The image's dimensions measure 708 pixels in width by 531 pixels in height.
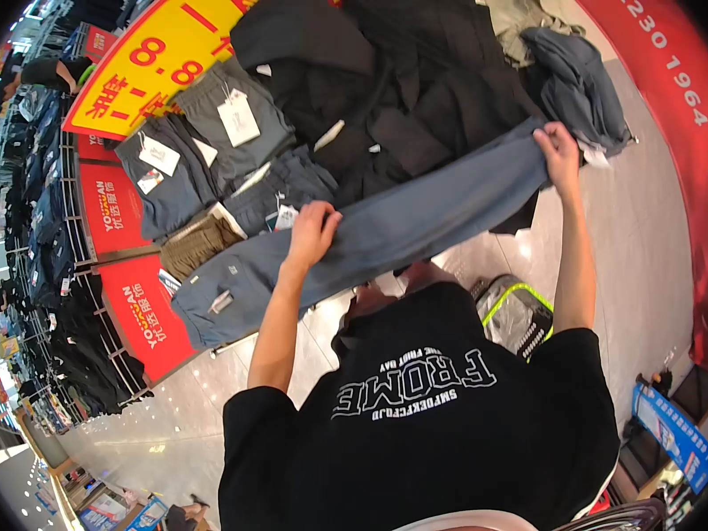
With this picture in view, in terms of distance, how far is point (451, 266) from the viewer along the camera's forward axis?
53.44 inches

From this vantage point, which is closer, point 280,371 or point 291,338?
point 280,371

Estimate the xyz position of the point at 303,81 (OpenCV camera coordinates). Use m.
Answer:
(-0.102, -0.372, 0.453)

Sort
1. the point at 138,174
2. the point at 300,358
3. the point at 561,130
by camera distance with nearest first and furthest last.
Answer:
the point at 561,130
the point at 138,174
the point at 300,358

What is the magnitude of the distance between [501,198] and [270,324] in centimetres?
45.4

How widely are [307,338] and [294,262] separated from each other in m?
1.159

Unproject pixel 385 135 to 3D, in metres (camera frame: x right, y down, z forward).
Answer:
(0.064, -0.263, 0.506)

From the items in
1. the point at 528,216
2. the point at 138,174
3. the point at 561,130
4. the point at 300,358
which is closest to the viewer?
the point at 561,130

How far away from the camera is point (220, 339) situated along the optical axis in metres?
0.632

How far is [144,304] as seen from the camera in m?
1.195

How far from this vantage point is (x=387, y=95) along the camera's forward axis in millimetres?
502

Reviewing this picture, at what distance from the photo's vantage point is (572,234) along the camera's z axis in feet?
1.082

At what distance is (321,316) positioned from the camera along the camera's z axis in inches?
60.72

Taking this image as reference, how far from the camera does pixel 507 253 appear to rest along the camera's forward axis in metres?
1.273

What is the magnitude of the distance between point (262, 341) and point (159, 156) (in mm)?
577

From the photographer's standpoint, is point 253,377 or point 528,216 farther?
point 528,216

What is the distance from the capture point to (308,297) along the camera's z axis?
1.952 feet

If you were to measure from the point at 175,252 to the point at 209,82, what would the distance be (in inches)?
17.49

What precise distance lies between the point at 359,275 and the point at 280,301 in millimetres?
189

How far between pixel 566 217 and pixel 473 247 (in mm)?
968

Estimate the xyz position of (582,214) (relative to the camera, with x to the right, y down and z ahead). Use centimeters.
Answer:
(36.3, -8.1, 31.4)

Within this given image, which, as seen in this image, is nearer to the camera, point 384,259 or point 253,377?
point 253,377

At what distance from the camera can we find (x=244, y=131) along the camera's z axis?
1.934ft
